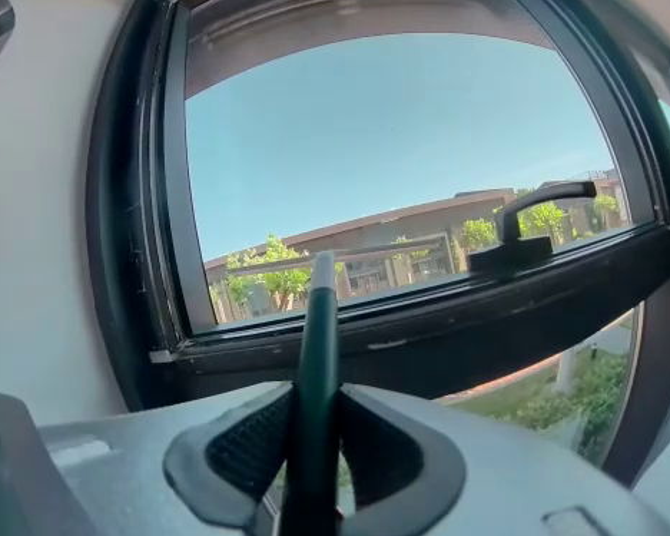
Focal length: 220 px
Find the real distance, not the image one, between the slim dark shaft seen at (314, 393) and the point at (188, 370). [cm] No need to be exact.
roughly 16 cm
Let me check the distance from the point at (453, 285) to the point at (139, 141). [cm] No need to be exact.
roughly 37 cm
Where along the depth axis is the slim dark shaft seen at (314, 393), counting from the camera? [cm] No need to be exact.
roughly 10 cm
